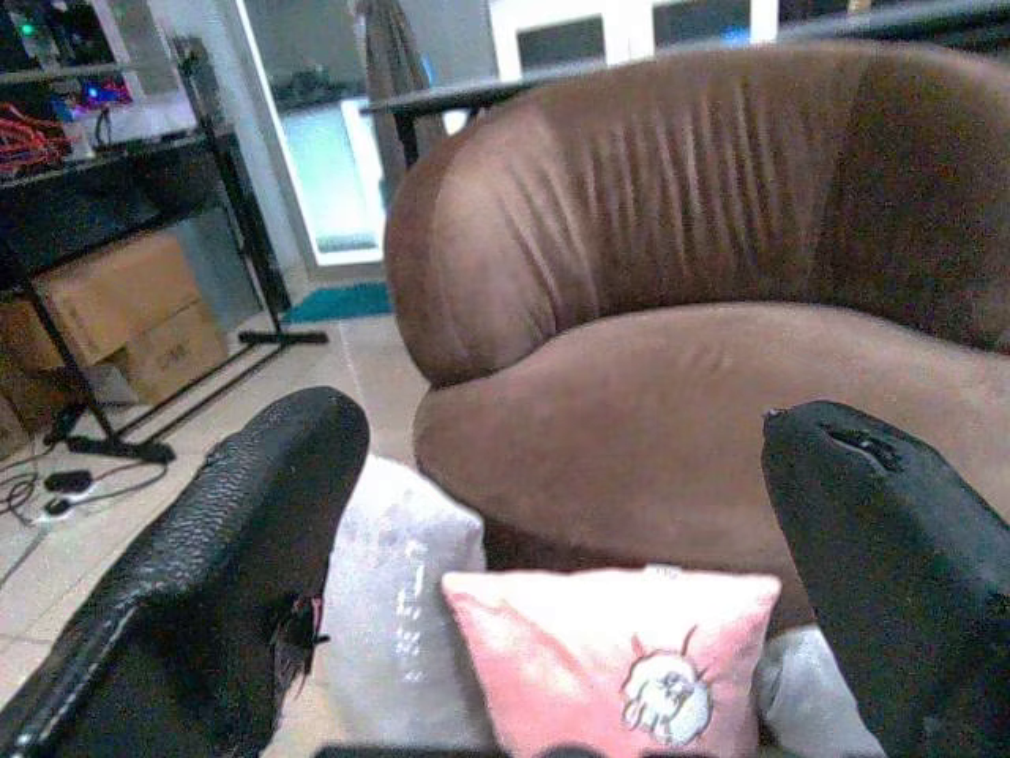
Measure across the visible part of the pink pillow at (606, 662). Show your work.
Actual span ≈ 24.8 cm
Opposite edges: (472, 662), (756, 662)
Span in the image = 756 - 472 = 284 px
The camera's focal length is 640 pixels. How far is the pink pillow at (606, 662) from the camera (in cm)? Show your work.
Depth = focal length * actual span / span in the image = 640 * 24.8 / 284 = 55.9 cm
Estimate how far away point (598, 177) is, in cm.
98.0
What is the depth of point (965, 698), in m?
0.061
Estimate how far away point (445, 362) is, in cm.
88.6
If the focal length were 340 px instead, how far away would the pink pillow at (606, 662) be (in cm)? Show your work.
Depth = focal length * actual span / span in the image = 340 * 24.8 / 284 = 29.7 cm
